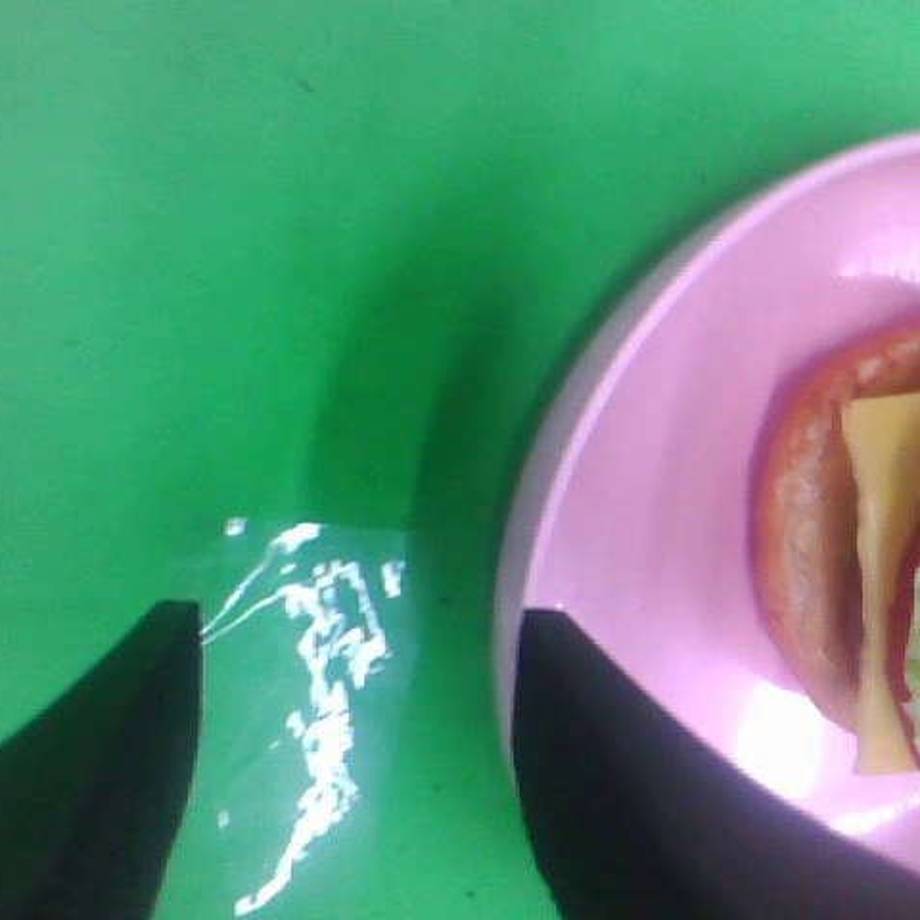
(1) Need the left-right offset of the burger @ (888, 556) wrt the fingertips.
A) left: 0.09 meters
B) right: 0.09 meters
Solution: B
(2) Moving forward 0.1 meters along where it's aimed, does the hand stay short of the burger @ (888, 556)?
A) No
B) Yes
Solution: A
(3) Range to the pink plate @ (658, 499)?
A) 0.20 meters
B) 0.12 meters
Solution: A
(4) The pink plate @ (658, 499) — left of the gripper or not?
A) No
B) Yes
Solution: A
